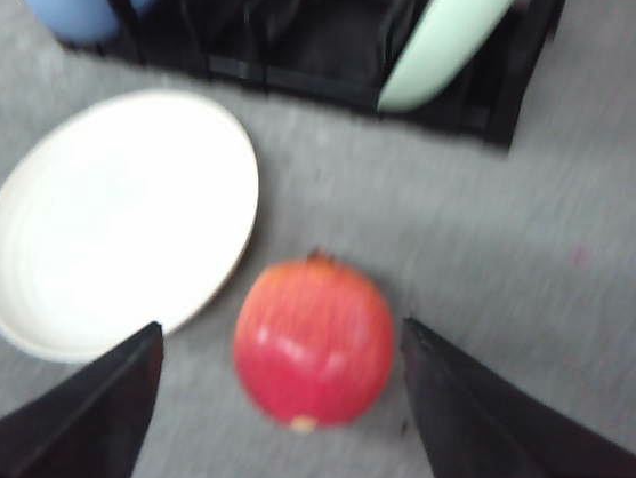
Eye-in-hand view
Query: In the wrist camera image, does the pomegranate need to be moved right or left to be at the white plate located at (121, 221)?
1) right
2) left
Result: 2)
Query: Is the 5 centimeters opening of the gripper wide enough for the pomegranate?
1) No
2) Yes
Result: 1)
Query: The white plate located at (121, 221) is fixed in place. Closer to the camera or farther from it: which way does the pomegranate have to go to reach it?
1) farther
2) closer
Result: 1)
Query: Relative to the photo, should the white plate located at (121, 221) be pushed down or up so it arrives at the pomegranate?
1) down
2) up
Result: 1)
